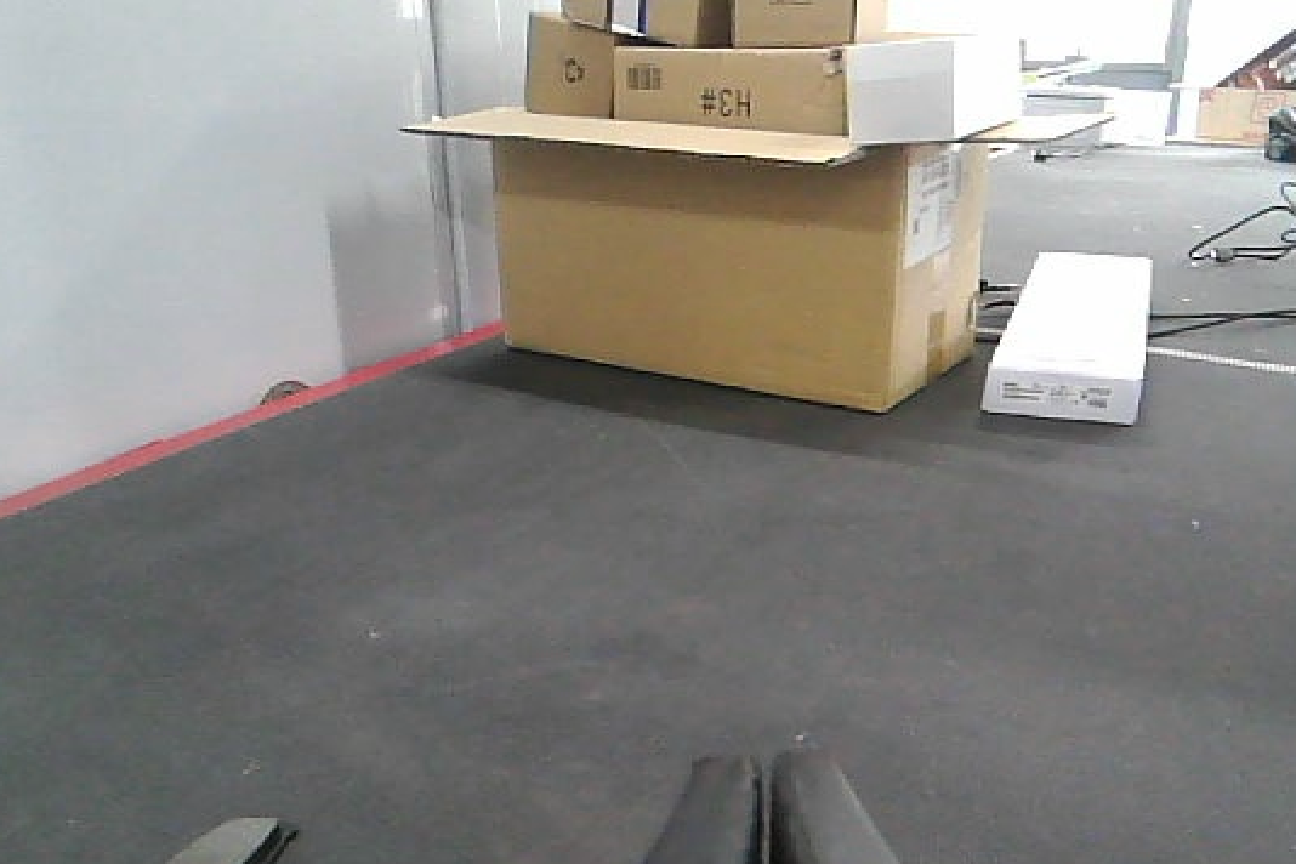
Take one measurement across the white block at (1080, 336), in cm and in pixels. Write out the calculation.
Physical size ~ 13.5 cm
Opposite edges: (1006, 330), (1144, 342)
Size in pixels = sqrt((1144 - 1006)**2 + (342 - 330)**2) = 139 px
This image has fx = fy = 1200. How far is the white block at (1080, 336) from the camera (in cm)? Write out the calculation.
Distance from the camera = focal length * physical size / size in pixels = 1200 * 13.5 / 139 = 116.5 cm
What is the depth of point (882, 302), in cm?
109.9
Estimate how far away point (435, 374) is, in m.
1.24
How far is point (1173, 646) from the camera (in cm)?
74.1
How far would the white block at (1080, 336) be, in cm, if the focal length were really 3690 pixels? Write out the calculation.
Distance from the camera = focal length * physical size / size in pixels = 3690 * 13.5 / 139 = 358.4 cm
